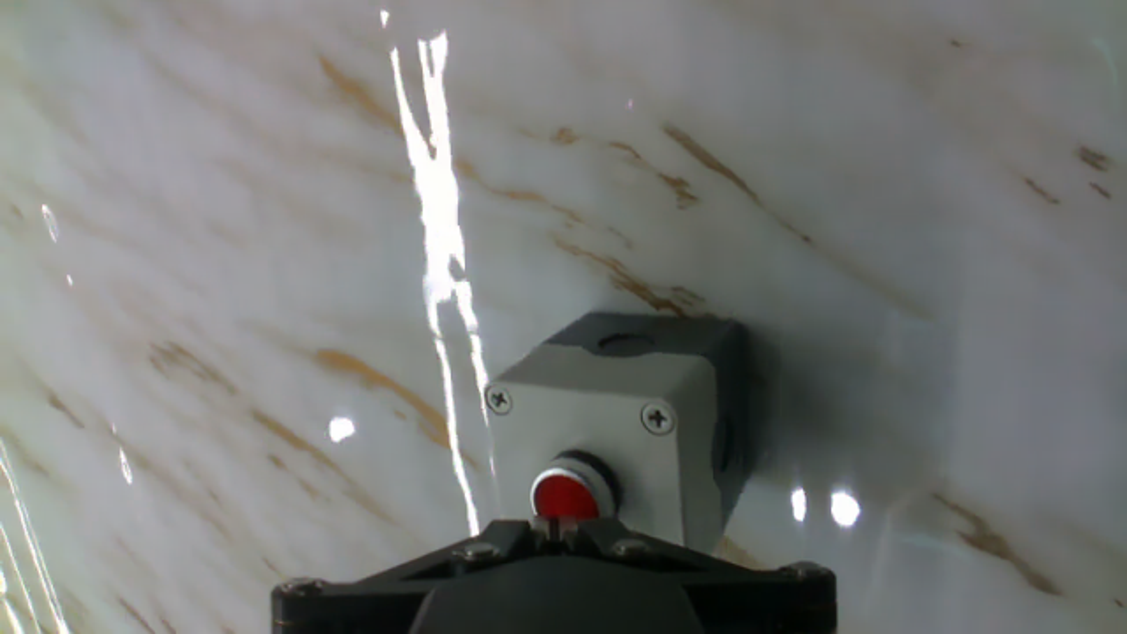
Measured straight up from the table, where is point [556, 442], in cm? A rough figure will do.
7 cm
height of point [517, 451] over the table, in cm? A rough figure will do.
7 cm
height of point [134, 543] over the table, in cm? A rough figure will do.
0 cm
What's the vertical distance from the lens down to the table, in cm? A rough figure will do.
27 cm
